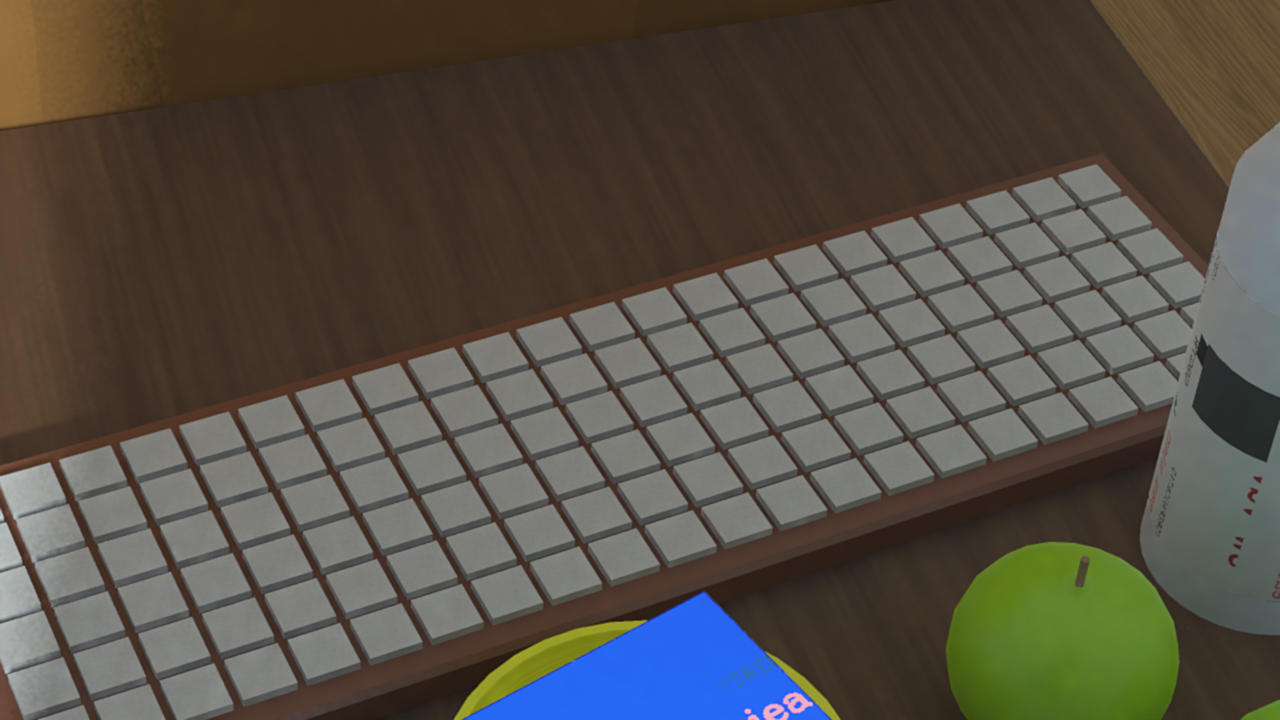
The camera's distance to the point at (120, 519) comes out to 781 mm.
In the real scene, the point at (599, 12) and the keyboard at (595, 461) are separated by 242 mm, point to point.
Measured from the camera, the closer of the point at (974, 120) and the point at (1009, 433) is the point at (1009, 433).
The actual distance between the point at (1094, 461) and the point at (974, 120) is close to 189 mm.
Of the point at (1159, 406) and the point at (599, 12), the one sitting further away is the point at (599, 12).
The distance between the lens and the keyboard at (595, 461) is 813 mm.
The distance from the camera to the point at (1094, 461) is 830 mm.
